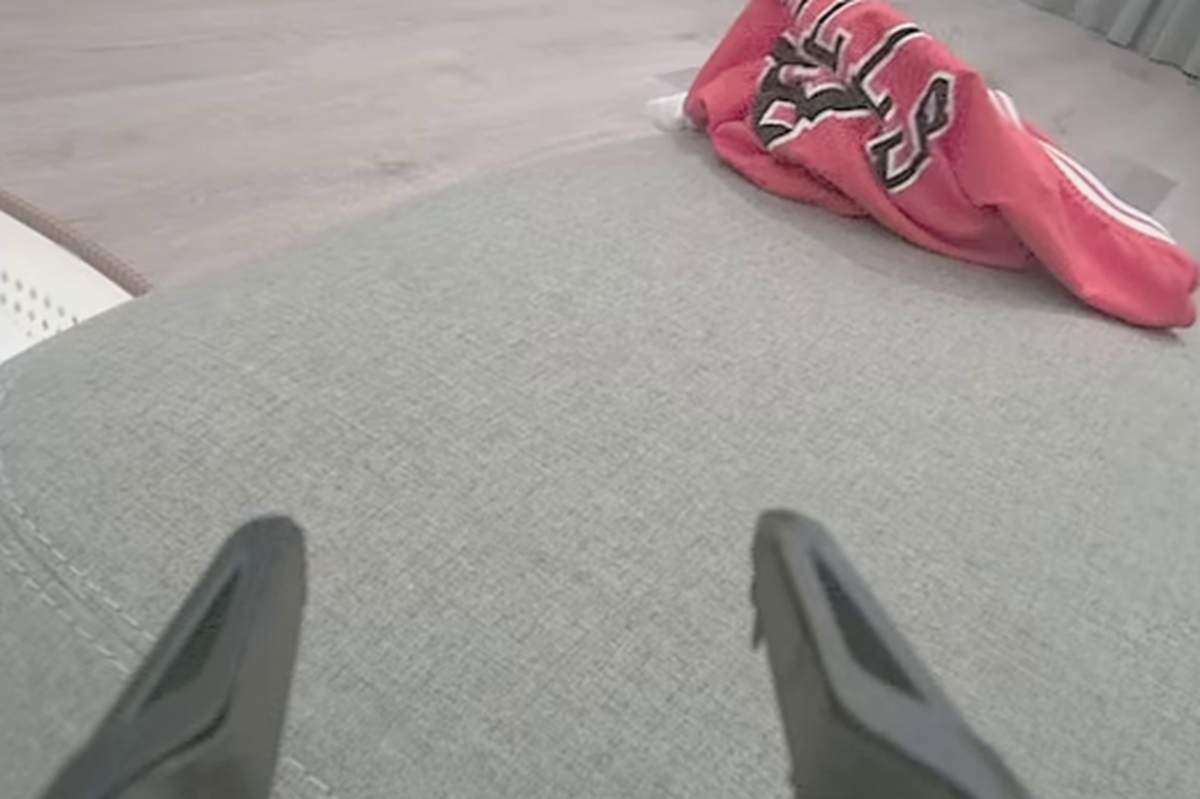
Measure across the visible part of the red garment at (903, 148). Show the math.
Real size ≈ 22.6 cm
Endpoints: (729, 32), (1173, 328)
Size in pixels = √((1173 − 729)² + (328 − 32)²) = 534 px
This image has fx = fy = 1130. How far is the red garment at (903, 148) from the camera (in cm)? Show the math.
Distance = focal length × real size ÷ size in pixels = 1130 × 22.6 ÷ 534 = 47.8 cm
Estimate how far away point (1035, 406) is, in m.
0.359
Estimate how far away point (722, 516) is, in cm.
28.0
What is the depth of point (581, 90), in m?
1.683
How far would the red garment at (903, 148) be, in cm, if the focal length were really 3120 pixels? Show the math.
Distance = focal length × real size ÷ size in pixels = 3120 × 22.6 ÷ 534 = 132.0 cm
